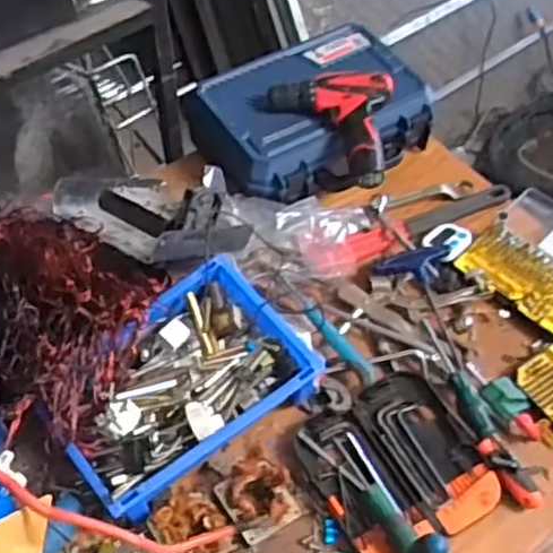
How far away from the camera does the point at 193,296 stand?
935 mm

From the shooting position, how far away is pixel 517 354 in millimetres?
1041

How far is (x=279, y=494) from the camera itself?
86.0 centimetres

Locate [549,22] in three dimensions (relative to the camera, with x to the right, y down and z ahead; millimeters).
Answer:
(907, -838, 2513)

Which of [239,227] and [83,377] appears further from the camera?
[239,227]

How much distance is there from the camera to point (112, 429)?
32.57 inches

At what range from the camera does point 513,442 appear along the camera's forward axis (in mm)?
959

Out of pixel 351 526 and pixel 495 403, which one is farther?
pixel 495 403

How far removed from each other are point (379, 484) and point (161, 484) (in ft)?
0.895

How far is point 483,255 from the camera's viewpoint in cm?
112.1

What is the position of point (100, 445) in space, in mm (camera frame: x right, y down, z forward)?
(-213, 203, 844)

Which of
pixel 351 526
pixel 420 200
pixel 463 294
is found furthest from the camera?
pixel 420 200

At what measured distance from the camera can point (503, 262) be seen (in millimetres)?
1137

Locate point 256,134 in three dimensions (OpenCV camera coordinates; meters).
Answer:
(-0.031, -0.214, 1.124)

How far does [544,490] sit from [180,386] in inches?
19.11

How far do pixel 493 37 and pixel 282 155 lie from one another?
155.1cm

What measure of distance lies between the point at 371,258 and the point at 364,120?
0.205 m

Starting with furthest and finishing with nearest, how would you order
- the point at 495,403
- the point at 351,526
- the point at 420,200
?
the point at 420,200 → the point at 495,403 → the point at 351,526

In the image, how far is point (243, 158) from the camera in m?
1.111

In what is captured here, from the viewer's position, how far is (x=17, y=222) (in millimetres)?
864

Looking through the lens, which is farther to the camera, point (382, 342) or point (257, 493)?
point (382, 342)

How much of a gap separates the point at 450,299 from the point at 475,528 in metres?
0.342

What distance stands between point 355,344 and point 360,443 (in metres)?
0.163
